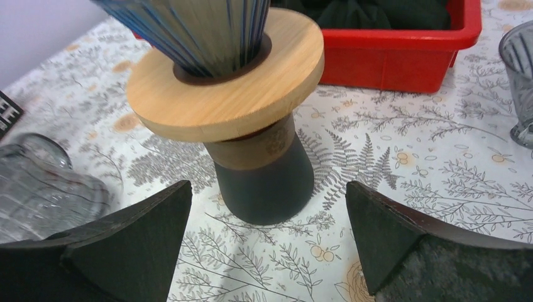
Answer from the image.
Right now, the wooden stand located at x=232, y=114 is 2 inches from the gripper tips.
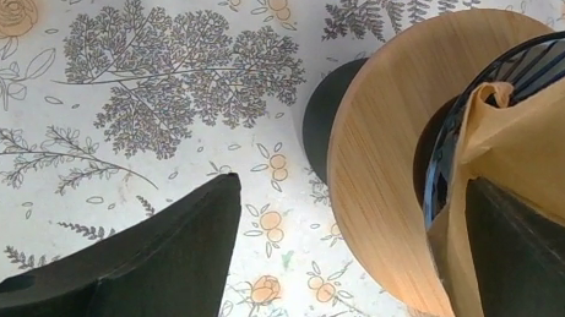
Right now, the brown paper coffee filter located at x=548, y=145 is 2 inches from the gripper tips.
